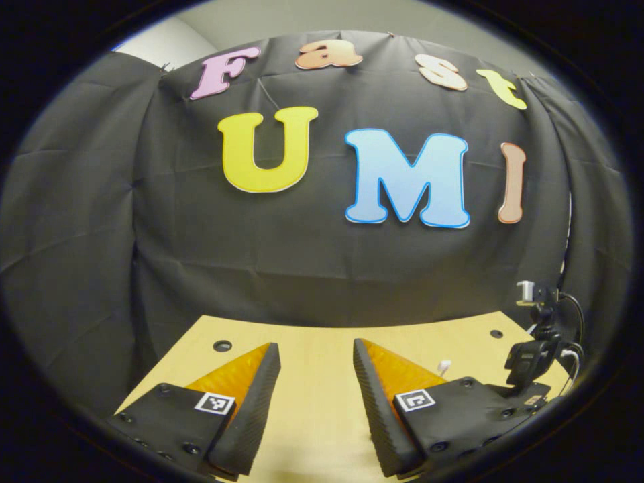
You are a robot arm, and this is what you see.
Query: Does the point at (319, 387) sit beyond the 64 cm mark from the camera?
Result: No.
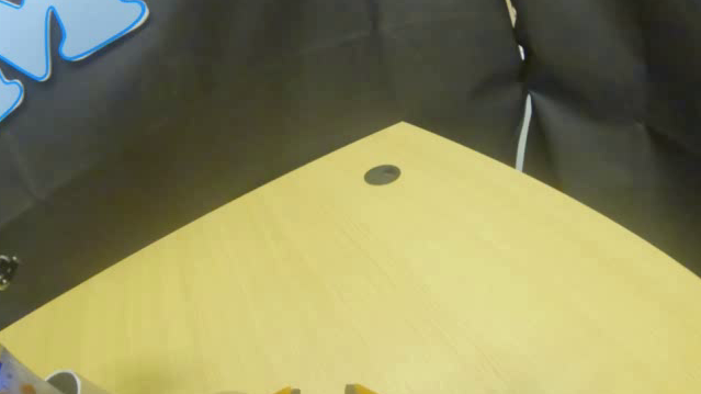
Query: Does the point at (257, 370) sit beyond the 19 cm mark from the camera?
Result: Yes.
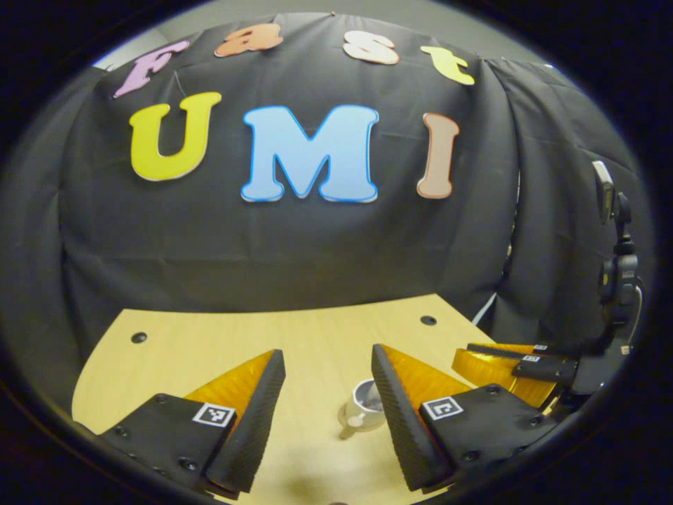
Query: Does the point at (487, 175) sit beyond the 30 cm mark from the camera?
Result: Yes.
